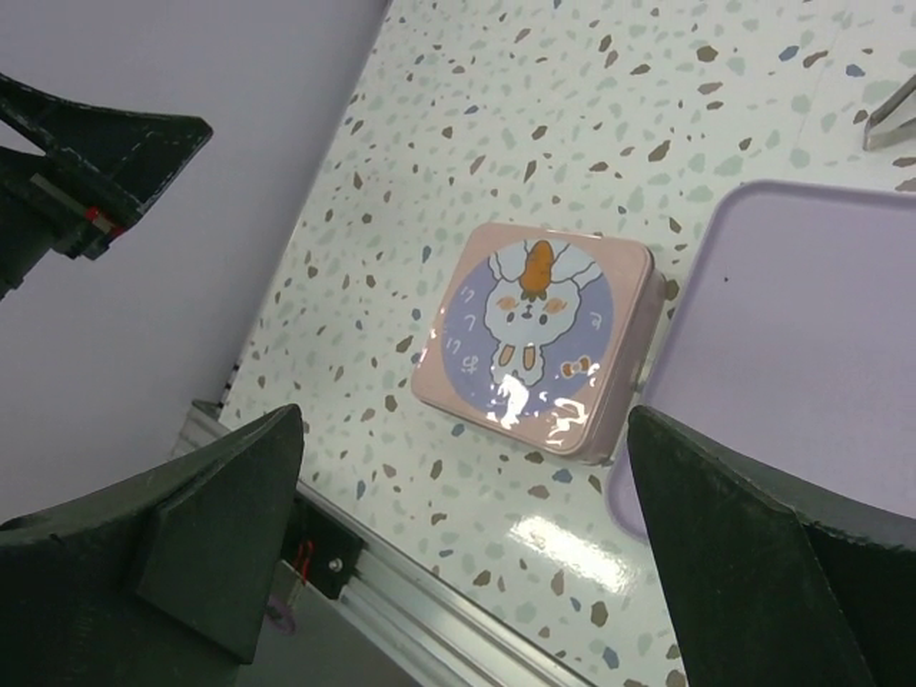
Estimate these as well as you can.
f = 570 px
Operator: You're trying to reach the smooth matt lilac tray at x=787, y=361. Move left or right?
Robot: right
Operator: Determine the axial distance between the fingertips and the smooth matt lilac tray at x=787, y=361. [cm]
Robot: 18.2
